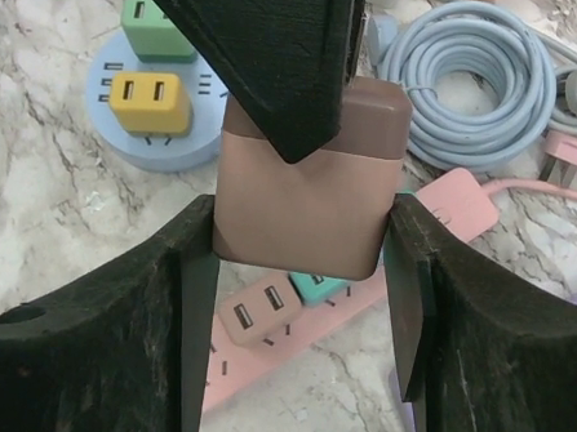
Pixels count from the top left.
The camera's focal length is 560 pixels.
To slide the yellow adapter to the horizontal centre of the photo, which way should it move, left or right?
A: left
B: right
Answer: B: right
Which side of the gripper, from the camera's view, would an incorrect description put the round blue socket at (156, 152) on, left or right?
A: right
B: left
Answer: A: right
